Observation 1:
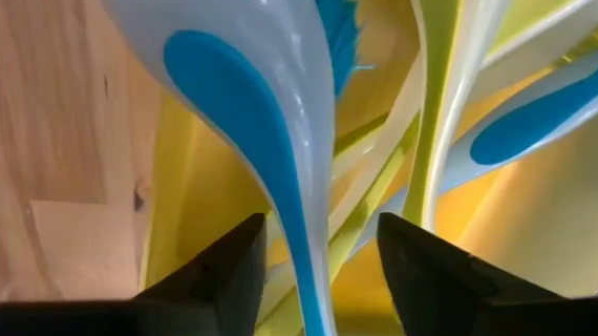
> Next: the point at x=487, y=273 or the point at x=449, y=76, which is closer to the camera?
The point at x=487, y=273.
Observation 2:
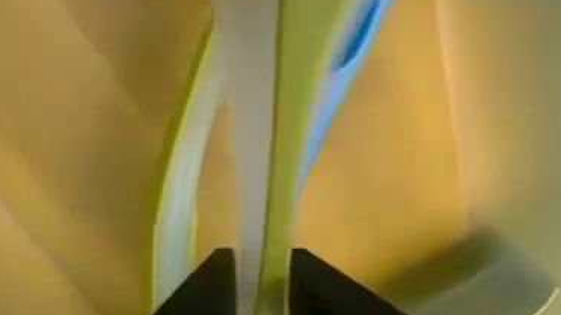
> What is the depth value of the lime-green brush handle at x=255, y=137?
0.138m.
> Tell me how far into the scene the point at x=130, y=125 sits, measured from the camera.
0.162m.
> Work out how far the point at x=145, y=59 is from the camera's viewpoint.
0.153m.
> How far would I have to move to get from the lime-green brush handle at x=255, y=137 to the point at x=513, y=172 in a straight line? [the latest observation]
0.111m.
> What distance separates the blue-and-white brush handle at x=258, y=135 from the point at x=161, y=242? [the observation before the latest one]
0.128m.
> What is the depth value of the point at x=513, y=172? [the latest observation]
0.195m.
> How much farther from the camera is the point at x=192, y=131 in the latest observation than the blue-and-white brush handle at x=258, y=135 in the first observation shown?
0.065m.
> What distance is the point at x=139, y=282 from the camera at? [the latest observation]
0.198m.
